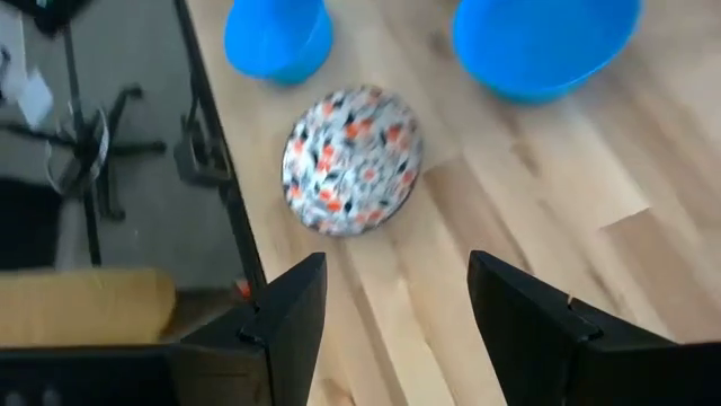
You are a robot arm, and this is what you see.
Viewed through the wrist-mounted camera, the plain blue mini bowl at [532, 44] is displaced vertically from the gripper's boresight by 7.5 centimetres up.
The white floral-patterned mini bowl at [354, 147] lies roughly 21.9 centimetres from the fingertips.
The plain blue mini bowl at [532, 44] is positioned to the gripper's right.
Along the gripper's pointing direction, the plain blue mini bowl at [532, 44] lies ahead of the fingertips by 23.1 centimetres.
